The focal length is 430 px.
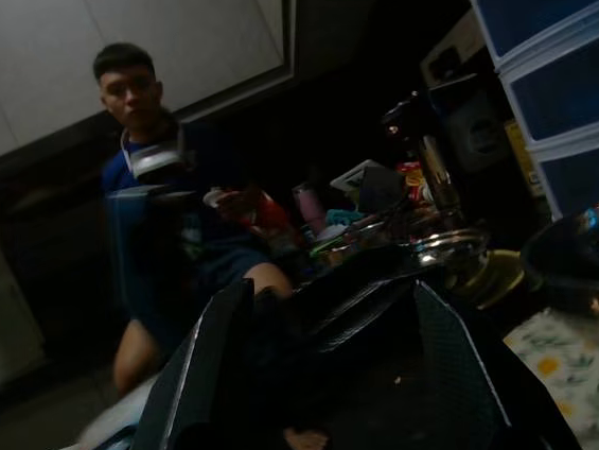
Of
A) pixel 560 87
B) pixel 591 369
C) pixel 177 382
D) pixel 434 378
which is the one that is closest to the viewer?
pixel 177 382

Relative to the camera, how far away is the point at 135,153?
1.27 m

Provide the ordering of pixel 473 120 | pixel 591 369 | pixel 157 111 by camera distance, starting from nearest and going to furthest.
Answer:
pixel 591 369, pixel 473 120, pixel 157 111

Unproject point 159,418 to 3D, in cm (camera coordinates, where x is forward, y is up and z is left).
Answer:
(6.8, -3.1, 2.3)

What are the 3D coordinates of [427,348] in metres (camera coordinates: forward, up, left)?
(0.099, -0.029, -0.030)

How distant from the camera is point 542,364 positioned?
279 mm

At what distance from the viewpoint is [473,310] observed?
89 millimetres

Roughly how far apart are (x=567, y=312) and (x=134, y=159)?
1.24 m

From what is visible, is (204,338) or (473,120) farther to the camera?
(473,120)

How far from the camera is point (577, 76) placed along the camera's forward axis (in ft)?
1.48

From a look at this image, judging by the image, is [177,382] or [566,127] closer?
[177,382]

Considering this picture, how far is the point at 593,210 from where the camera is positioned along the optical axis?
0.29m

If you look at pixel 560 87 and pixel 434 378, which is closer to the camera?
pixel 434 378

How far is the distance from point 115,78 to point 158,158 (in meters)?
0.24

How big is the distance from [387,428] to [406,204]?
82.8 cm

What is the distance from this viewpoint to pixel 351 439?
0.970ft

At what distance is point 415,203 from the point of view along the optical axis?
108.1 centimetres

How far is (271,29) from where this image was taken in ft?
4.67

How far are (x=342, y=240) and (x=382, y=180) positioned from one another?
0.48m

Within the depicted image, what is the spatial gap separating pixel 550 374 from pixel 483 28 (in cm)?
41.6

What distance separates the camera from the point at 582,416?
222mm

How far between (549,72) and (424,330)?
1.570 ft

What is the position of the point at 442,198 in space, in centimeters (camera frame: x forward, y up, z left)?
(82.0, 5.1, -27.4)
